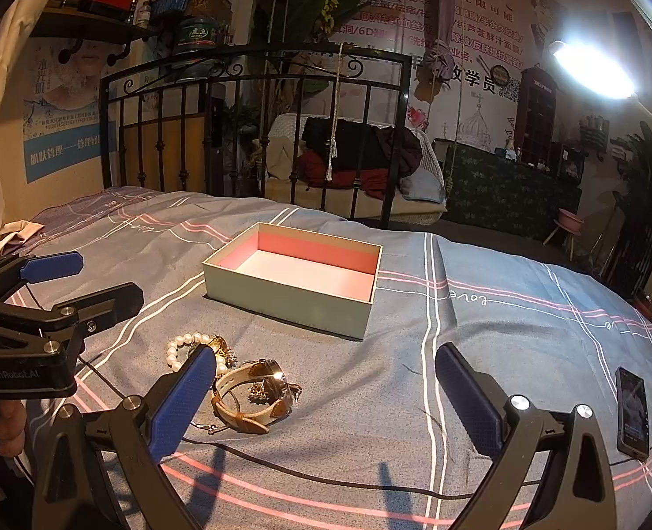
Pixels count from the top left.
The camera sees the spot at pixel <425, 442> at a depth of 16.1 cm.
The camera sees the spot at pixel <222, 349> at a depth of 22.1 cm.
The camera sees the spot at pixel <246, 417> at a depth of 16.1 cm.
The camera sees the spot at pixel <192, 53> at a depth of 67.2 cm.
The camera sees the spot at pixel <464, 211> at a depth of 223.4 cm.
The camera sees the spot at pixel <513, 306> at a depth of 33.6 cm.
